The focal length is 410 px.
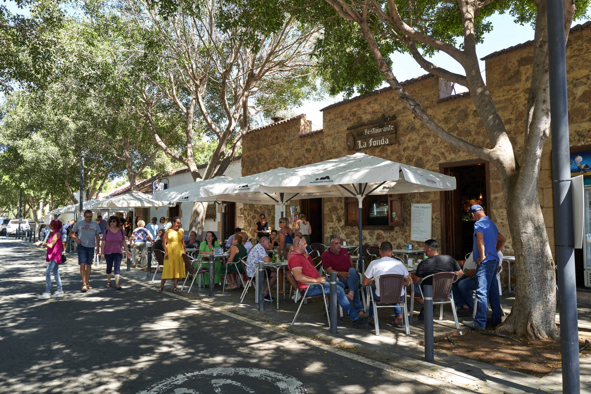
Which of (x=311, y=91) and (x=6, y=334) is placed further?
(x=311, y=91)

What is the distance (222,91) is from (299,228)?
17.3ft

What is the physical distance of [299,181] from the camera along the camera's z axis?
714 cm

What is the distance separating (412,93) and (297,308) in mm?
6634

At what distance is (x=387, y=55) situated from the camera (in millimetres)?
9891

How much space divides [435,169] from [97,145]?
21.1 m

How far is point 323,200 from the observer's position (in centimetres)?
1324

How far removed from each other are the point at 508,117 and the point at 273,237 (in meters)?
6.30

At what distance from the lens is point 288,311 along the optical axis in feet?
23.9

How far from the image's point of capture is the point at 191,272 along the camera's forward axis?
8.77 metres

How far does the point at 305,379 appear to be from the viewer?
4176mm

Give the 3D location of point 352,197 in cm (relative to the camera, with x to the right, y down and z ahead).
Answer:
(169, 1, 1213)

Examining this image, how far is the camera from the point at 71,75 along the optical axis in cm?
1330

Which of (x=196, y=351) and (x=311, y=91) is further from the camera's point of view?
(x=311, y=91)

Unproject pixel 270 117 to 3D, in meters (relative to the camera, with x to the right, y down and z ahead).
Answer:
(-1.10, -3.53, 18.17)

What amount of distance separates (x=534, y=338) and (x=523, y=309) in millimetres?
367

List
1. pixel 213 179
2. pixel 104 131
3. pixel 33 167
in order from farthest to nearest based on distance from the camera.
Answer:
pixel 33 167
pixel 104 131
pixel 213 179

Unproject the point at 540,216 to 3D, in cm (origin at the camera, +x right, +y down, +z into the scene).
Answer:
(325, 25, 545)

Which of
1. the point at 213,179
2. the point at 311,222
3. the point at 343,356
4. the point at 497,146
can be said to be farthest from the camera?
the point at 311,222

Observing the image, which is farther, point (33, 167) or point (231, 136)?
point (33, 167)

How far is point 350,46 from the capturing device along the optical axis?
31.8ft

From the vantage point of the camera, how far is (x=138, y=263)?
14586 mm

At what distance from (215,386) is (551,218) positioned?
729 cm
